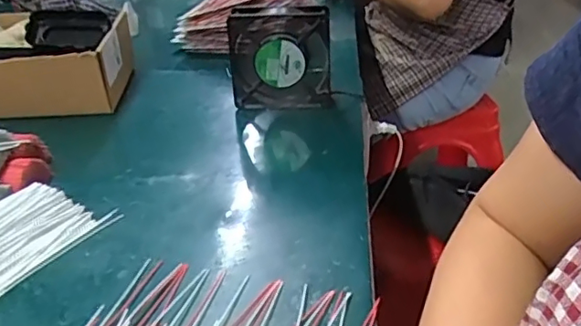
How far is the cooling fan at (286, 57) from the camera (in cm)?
69.8
